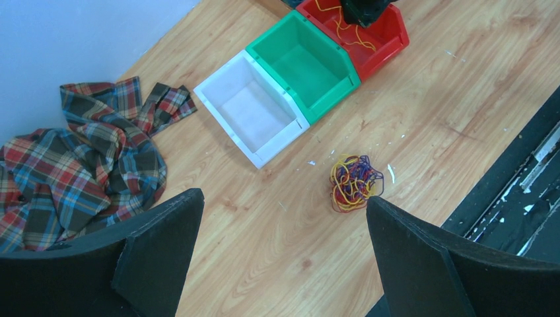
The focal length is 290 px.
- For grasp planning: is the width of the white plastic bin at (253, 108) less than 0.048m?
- Nope.
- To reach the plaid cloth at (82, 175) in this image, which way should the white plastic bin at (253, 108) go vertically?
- Down.
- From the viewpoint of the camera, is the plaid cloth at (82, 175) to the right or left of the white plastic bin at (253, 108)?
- Left.
